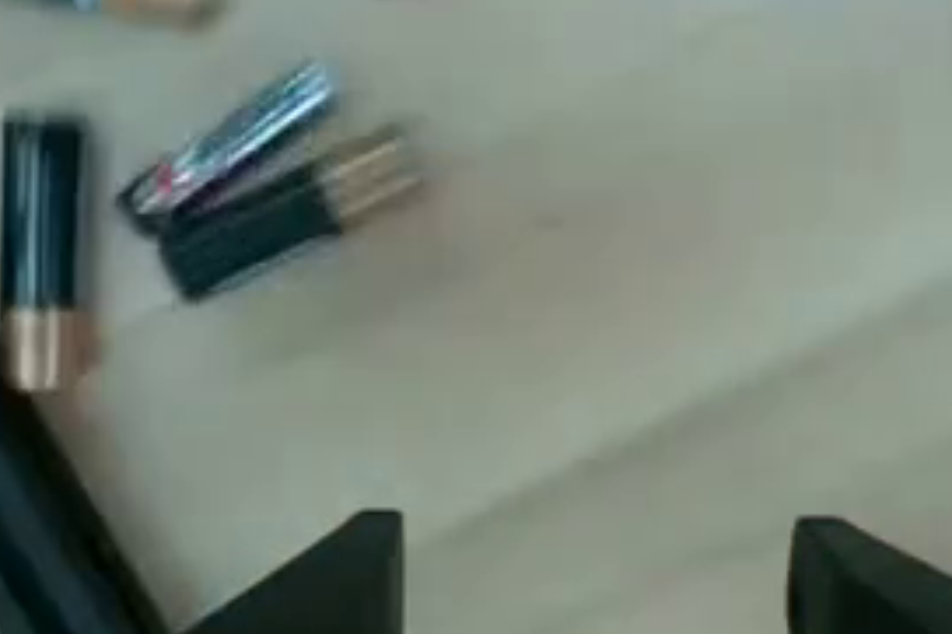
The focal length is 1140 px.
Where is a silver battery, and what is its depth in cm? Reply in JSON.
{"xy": [292, 103], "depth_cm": 19.9}
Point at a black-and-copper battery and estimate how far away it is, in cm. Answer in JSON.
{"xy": [43, 138], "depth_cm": 19.8}
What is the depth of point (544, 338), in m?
0.217
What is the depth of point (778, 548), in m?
0.228
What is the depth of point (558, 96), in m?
0.207
